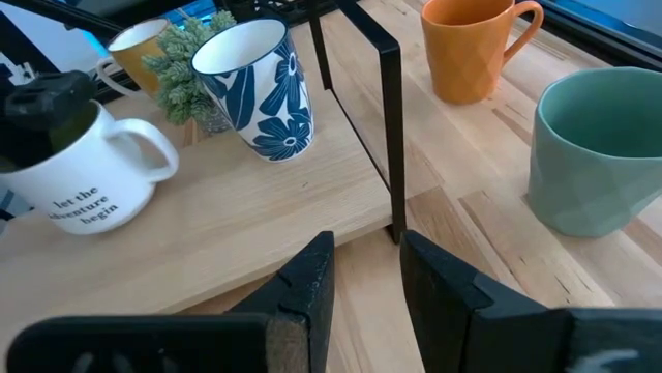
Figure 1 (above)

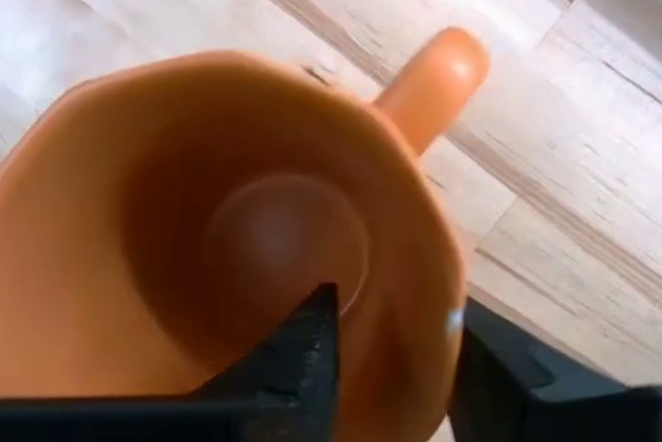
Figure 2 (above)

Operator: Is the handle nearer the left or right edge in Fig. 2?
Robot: right
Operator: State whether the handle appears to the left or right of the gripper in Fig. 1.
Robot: right
